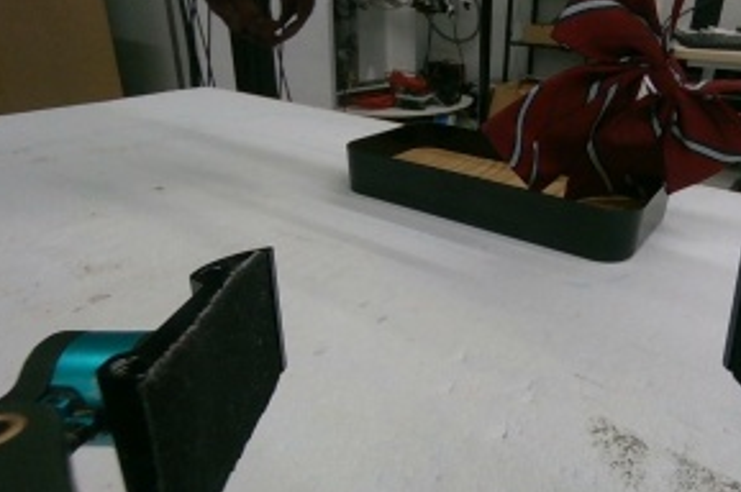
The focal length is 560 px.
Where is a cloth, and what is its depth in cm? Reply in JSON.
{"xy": [616, 126], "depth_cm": 30.0}
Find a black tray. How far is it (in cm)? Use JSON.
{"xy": [598, 234], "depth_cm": 28.9}
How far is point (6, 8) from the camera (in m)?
1.532
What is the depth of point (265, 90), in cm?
145.4
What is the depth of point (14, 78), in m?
1.584
